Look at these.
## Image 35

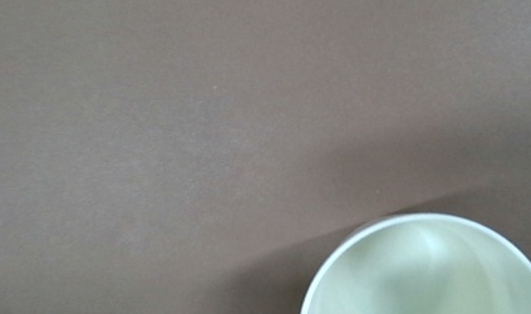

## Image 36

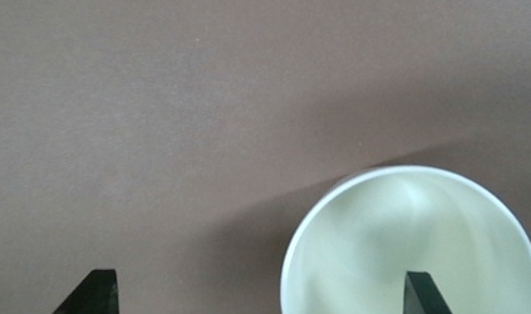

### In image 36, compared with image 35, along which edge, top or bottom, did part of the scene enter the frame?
Bottom.

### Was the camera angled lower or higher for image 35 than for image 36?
Higher.

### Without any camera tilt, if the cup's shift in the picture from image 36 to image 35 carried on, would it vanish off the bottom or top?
Bottom.

